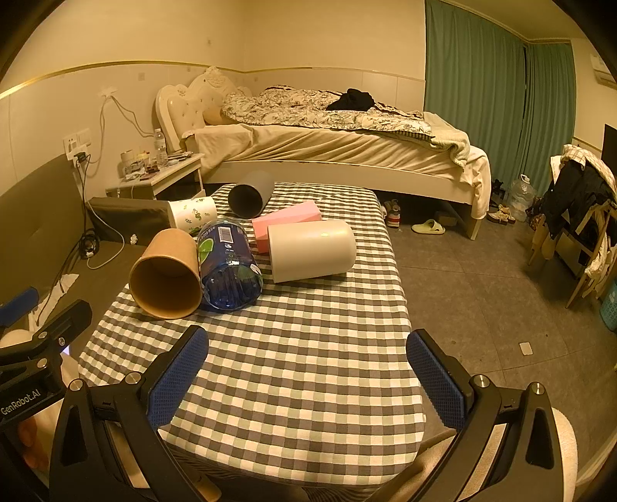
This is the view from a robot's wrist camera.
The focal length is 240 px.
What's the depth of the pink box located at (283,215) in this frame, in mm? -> 324
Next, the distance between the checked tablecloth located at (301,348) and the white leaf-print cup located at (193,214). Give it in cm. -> 28.1
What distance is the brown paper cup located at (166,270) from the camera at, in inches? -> 11.2
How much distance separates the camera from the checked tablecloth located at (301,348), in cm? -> 22.6
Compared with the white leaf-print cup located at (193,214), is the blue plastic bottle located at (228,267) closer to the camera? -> yes
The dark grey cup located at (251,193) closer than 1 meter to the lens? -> yes
